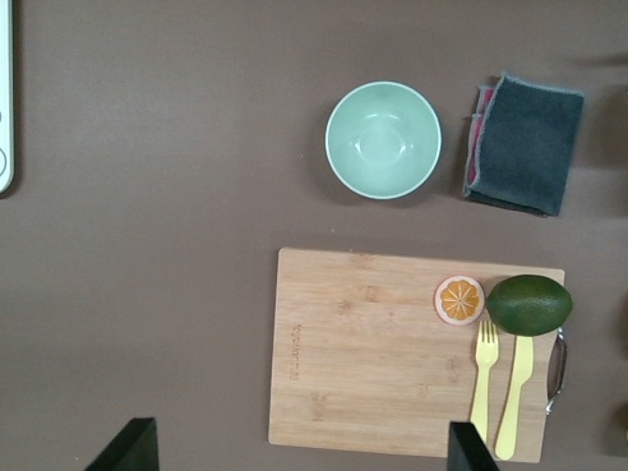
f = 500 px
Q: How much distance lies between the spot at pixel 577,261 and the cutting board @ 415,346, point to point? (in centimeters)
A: Somewhere around 21.6 cm.
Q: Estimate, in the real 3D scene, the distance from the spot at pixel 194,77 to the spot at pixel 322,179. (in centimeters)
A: About 18.7 cm, straight-line.
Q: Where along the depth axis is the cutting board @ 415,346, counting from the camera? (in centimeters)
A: That's 57.0 cm.
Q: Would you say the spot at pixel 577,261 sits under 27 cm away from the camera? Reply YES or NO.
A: NO
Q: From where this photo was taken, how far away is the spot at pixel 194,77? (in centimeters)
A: 57.9 cm or so.
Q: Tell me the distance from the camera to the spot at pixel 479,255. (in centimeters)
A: Estimated at 57.0 cm.
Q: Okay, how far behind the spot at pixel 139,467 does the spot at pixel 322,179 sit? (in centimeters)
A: By about 44.1 cm.
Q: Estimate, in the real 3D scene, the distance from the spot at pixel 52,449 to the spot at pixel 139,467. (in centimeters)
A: roughly 59.9 cm
